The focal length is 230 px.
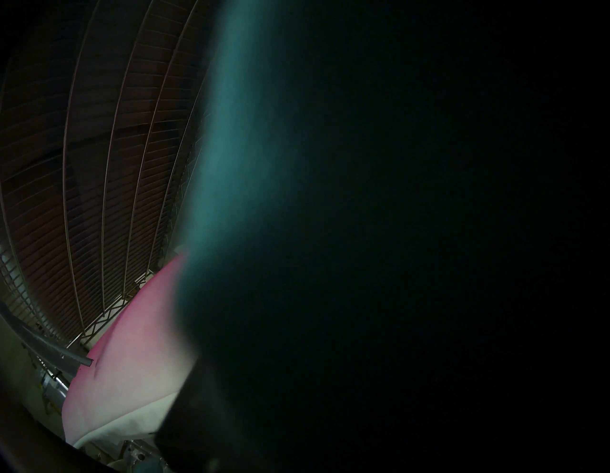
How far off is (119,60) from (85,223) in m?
0.265

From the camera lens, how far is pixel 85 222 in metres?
0.336

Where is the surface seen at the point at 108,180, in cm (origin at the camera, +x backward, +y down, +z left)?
(-33.7, -8.5, 31.5)

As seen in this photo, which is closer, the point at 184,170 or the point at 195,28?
the point at 195,28

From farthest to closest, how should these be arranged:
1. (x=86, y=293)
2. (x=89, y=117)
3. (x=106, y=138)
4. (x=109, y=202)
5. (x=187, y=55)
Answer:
(x=86, y=293), (x=109, y=202), (x=187, y=55), (x=106, y=138), (x=89, y=117)

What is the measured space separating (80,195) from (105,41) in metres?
0.224

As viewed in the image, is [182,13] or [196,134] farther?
[196,134]

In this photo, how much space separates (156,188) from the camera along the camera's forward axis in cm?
48.2

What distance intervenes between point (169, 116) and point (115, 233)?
0.854 feet

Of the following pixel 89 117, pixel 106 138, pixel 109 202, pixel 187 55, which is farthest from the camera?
pixel 109 202

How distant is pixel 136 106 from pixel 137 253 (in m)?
0.402

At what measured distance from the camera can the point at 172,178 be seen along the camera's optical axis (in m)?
0.516

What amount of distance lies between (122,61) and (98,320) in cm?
64.3

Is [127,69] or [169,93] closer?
[127,69]

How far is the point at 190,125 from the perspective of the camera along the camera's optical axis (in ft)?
1.497

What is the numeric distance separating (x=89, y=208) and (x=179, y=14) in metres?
0.323

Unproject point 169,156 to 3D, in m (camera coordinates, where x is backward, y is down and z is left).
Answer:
(-0.458, -0.157, 0.275)

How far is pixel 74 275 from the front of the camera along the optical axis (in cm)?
36.7

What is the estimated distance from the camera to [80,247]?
35.1 centimetres

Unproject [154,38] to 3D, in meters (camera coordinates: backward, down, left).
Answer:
(-0.243, -0.252, 0.191)

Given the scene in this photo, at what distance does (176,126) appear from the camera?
1.378 feet

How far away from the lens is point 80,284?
398mm

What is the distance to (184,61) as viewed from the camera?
32.6cm
